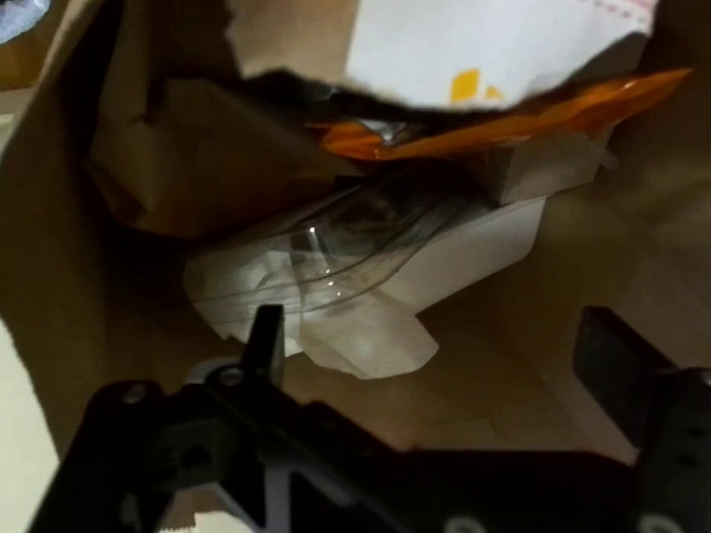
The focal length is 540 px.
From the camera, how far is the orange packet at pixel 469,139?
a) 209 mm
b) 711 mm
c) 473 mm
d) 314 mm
a) 209 mm
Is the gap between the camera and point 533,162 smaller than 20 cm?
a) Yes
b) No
b) No
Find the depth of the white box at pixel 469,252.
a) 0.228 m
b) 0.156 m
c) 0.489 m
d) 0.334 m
d) 0.334 m
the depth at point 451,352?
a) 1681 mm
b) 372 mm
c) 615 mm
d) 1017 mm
b) 372 mm
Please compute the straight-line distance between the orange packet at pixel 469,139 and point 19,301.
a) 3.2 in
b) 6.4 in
b) 6.4 in
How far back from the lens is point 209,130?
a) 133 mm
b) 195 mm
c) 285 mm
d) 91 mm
c) 285 mm
